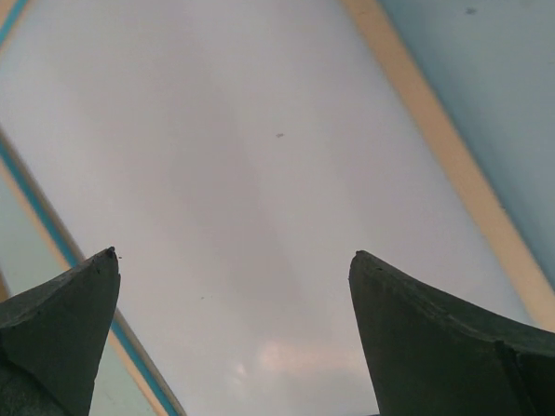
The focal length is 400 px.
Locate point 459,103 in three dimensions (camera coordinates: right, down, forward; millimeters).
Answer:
(94, -54, 219)

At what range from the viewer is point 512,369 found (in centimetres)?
6.6

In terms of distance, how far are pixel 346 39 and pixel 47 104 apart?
252 millimetres

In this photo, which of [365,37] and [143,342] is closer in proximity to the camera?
[365,37]

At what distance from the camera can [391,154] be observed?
238 millimetres

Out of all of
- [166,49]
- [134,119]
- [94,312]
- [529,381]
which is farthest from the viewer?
[134,119]

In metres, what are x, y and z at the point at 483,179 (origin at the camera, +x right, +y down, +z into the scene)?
(0.109, -0.015, 0.224)

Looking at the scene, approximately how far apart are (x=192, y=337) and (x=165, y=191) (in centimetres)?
13.3

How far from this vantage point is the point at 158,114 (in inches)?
11.25

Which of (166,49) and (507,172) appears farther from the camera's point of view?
(166,49)

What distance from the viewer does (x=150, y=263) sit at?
336 mm

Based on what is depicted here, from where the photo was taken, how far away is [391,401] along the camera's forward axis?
0.113 m

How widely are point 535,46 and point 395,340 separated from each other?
0.169 m

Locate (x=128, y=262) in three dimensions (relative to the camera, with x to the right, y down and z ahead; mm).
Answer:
(-133, 49, 345)

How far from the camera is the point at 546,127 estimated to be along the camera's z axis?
0.685 feet

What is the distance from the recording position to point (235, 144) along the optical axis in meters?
0.271

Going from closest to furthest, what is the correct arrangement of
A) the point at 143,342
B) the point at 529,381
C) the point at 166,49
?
the point at 529,381 → the point at 166,49 → the point at 143,342

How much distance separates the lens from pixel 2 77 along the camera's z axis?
1.088ft

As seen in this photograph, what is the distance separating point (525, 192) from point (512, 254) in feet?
0.116

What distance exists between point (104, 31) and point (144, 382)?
0.317m

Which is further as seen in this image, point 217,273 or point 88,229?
point 88,229

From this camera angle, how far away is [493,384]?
0.231 feet

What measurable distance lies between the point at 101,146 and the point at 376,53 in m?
0.220
